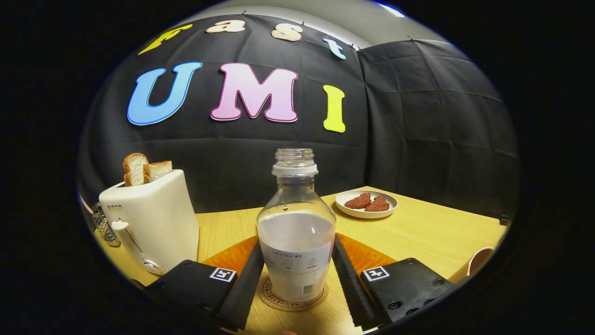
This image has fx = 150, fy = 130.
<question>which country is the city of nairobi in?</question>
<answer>nairobi is in kenya.</answer>
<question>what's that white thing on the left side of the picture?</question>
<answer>it's a toaster with slices of bread sticking out of the top.</answer>
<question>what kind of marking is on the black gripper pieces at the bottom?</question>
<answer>they each have a square black and white marker on them.</answer>
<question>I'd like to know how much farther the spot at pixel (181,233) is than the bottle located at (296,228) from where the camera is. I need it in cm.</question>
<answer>4.4 cm</answer>
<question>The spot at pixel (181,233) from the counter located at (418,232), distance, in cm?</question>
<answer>45.3 cm</answer>
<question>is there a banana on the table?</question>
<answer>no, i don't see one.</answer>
